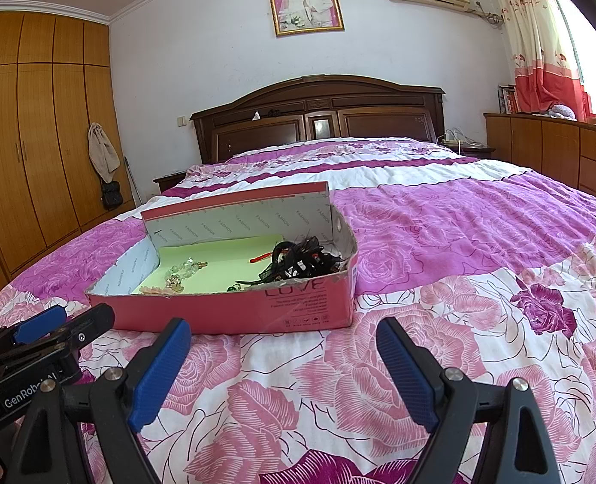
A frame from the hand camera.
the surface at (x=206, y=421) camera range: 13.1 centimeters.
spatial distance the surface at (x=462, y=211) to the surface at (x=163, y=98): 242.1 centimeters.
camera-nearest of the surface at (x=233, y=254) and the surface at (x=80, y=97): The surface at (x=233, y=254).
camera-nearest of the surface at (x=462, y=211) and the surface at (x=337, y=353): The surface at (x=337, y=353).
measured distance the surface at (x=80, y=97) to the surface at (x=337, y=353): 262.5 centimeters.
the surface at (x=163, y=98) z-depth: 187.0 centimeters.
